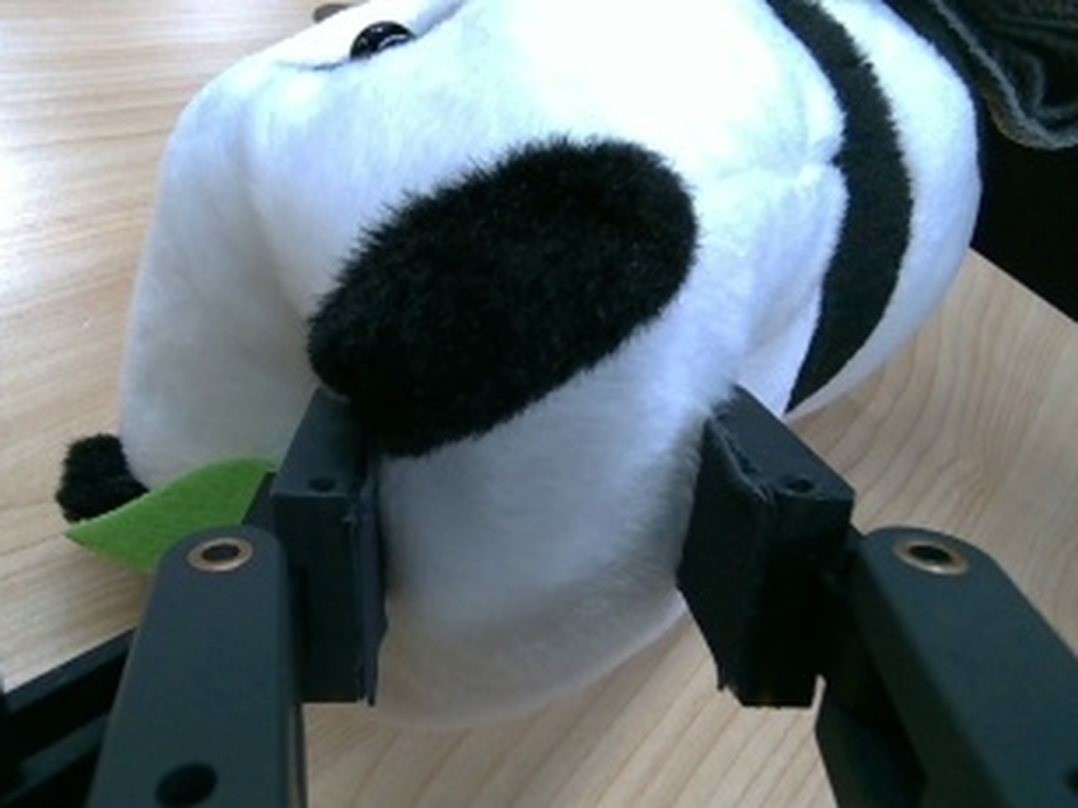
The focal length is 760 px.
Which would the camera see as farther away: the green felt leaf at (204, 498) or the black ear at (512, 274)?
The green felt leaf.
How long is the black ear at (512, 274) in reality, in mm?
Approx. 44mm.
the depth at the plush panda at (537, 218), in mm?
Approx. 85mm.
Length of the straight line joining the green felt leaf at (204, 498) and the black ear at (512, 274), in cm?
Approx. 6.8cm.
